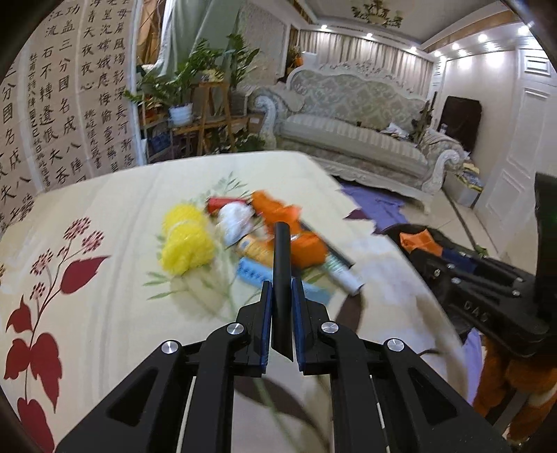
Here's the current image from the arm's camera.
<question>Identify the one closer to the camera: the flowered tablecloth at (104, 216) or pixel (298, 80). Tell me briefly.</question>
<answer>The flowered tablecloth at (104, 216), by the look of it.</answer>
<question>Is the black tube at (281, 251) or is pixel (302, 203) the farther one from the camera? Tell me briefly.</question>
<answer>The farther one is pixel (302, 203).</answer>
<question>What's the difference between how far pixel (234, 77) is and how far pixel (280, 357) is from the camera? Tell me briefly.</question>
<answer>The gap is 99.1 centimetres.</answer>
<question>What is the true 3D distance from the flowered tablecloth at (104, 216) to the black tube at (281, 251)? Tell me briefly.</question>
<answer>About 29.5 centimetres apart.</answer>
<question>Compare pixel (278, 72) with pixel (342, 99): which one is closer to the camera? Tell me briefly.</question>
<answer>That would be pixel (342, 99).</answer>
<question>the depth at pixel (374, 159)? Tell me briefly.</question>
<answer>It's 147.4 centimetres away.</answer>
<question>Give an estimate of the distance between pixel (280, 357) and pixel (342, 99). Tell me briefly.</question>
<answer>Estimated: 227.8 centimetres.</answer>
